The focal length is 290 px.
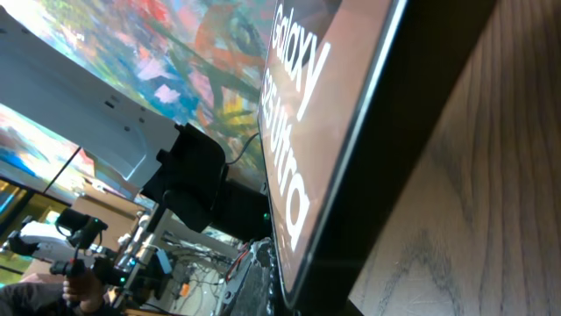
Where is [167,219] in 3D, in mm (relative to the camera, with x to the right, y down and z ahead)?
(-539, 303, 1387)

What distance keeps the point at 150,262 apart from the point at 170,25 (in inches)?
40.30

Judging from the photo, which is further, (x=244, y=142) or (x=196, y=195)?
(x=244, y=142)

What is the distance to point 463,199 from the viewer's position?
0.178 meters

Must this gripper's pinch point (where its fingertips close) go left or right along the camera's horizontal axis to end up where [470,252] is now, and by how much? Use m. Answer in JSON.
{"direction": "right", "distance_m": 0.109}

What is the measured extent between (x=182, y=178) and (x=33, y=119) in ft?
0.435

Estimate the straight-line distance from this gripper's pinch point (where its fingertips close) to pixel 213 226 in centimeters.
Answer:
24.4

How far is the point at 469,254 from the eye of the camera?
16.0cm

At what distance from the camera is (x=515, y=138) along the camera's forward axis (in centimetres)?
17.0

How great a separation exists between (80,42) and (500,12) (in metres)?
1.332

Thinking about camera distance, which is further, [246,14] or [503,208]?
[246,14]

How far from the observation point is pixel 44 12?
102.9 centimetres

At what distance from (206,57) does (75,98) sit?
2.557 ft

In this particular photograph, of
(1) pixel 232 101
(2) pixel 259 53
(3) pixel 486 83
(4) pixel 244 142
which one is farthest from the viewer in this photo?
(4) pixel 244 142

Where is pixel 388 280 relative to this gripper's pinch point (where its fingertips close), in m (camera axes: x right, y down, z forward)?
(0.077, 0.051, 0.101)

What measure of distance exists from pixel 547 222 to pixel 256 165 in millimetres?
1378

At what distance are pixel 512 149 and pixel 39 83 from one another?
34.6cm

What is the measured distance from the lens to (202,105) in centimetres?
120.7

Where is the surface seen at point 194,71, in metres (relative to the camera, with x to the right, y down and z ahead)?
(-0.309, -0.314, 1.044)

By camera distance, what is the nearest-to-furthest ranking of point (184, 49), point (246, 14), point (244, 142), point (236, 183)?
1. point (236, 183)
2. point (246, 14)
3. point (184, 49)
4. point (244, 142)

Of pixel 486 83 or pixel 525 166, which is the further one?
pixel 486 83

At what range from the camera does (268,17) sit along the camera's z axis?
0.767 meters

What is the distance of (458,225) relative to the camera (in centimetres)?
17.3

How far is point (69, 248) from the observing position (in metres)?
0.947

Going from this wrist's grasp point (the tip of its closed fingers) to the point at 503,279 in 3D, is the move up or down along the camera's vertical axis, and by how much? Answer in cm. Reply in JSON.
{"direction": "down", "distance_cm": 2.6}

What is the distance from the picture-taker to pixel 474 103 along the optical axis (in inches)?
8.16

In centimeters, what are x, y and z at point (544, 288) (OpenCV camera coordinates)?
(12.0, 5.9, 12.7)
